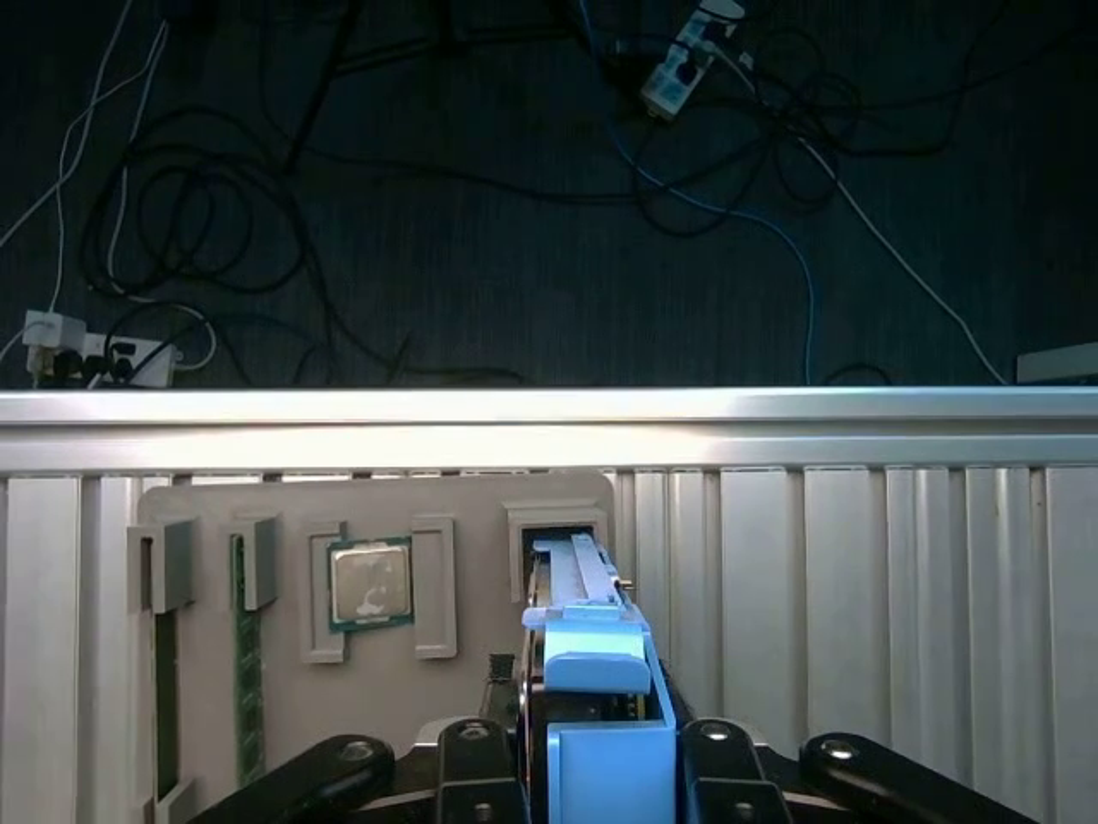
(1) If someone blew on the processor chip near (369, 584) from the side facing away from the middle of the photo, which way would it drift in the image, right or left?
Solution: Right
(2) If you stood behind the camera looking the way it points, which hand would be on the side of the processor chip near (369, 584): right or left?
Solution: Left
